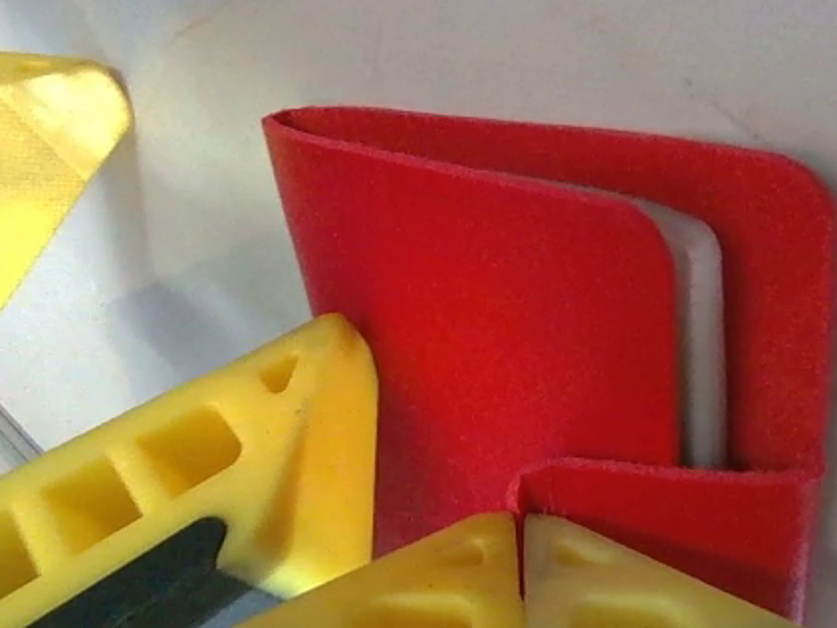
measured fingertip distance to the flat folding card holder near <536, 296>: 3 centimetres
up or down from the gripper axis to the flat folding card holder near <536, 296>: up
